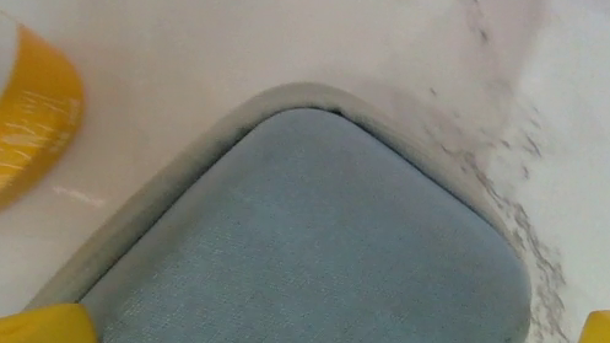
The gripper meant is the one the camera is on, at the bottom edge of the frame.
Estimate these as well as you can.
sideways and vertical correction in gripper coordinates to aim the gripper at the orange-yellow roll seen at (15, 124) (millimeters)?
left: 72mm, up: 32mm

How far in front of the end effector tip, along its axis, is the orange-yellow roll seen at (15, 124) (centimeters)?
2.8cm

